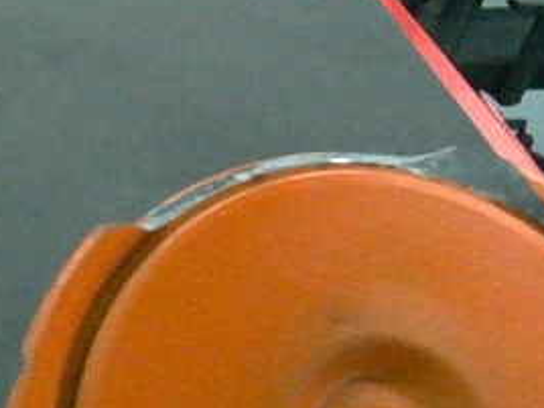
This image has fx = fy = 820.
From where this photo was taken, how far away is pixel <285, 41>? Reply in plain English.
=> Somewhere near 1.027 m.
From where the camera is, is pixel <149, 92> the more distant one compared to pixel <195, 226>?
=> yes
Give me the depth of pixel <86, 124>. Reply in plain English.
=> Maybe 0.791 m.
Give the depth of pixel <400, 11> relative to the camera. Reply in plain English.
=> It's roughly 1.158 m from the lens.
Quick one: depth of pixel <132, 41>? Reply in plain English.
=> Estimated at 0.998 m.
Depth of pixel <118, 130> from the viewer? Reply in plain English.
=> The camera is 0.782 m from pixel <118, 130>.
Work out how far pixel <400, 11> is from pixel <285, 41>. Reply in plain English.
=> Roughly 0.216 m in a straight line.
